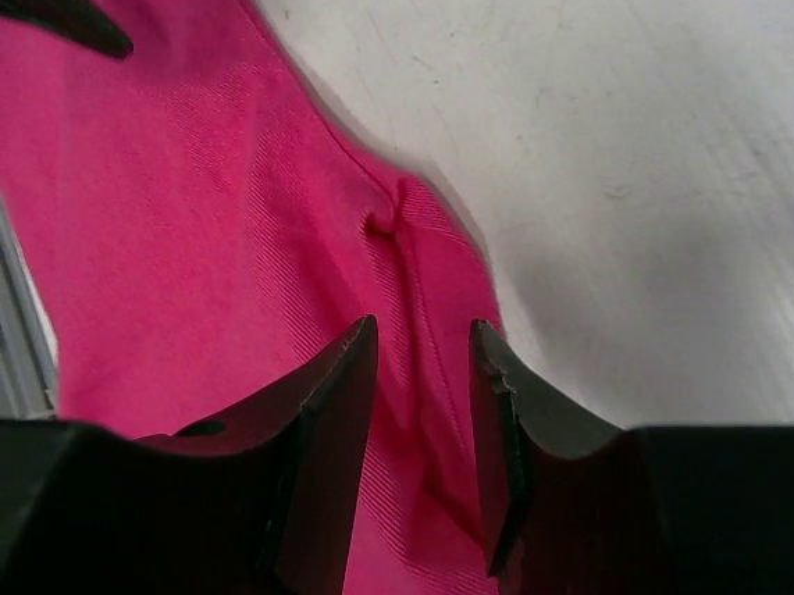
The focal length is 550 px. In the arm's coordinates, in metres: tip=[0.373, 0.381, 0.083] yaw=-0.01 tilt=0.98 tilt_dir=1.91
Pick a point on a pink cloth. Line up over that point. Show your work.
Pink cloth: at (209, 232)
Going straight down, the gripper lands at: (499, 319)
Offset right in the picture ≈ -0.144 m
Offset up in the picture ≈ 0.036 m
Picture right, in the arm's axes = (cos(yaw), sin(yaw)) = (cos(-0.01), sin(-0.01)) = (1.000, -0.010)
Picture up, in the arm's axes = (-sin(yaw), cos(yaw)) = (0.010, 1.000)
Move = offset right × picture right + offset up × picture up = -0.144 × (1.000, -0.010) + 0.036 × (0.010, 1.000) = (-0.144, 0.037) m
Target = tip + move = (0.373, 0.381) + (-0.144, 0.037) = (0.229, 0.418) m
Distance to move = √((-0.144)² + 0.037²) = 0.149 m
Lined up before moving (within 0.02 m)? 0.149 ≥ 0.02, so no
